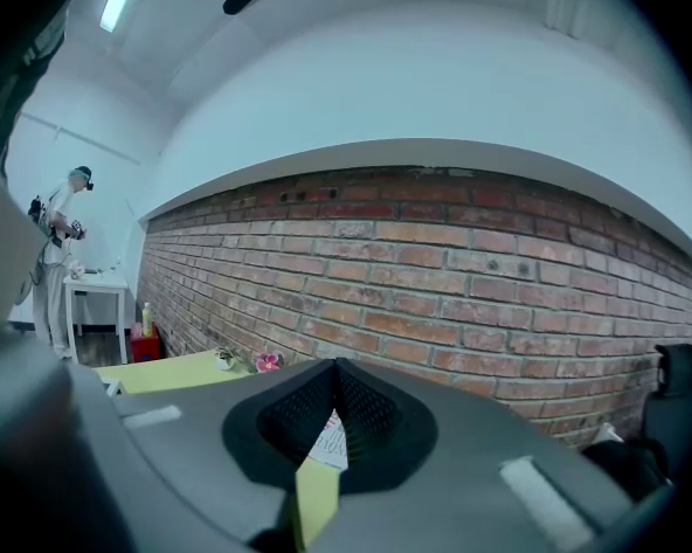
Q: Report the depth value at point column 257, row 168. Tell me briefly.
A: Roughly 48.0 cm.
Q: What is the distance between the camera and point column 387, row 209? Answer in a sentence.
A: The depth is 44.7 cm.
Q: Estimate depth: point column 387, row 192. Answer in a sentence.
A: The camera is 45.2 cm from point column 387, row 192.
Q: Please report the distance between the lens and point column 376, row 184. Answer in a sentence.
A: Its depth is about 46.4 cm.
